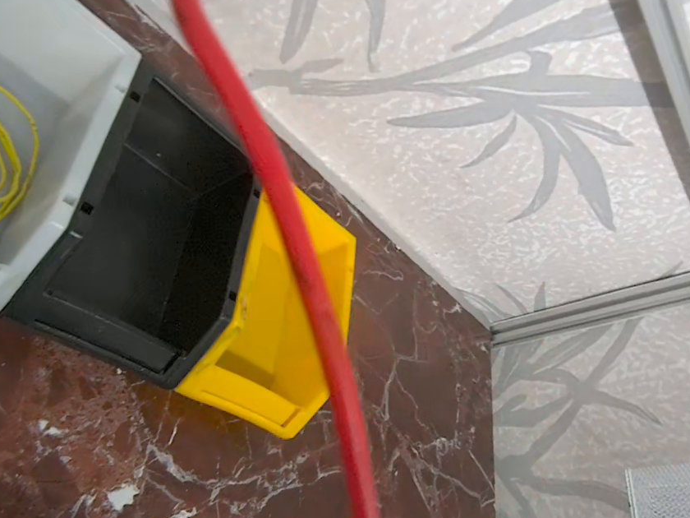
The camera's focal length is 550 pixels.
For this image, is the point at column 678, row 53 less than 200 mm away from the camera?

no

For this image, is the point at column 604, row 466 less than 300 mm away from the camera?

no

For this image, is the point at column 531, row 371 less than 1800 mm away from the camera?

yes

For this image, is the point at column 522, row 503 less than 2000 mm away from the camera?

yes

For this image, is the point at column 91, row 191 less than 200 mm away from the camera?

no

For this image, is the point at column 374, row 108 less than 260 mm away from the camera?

no

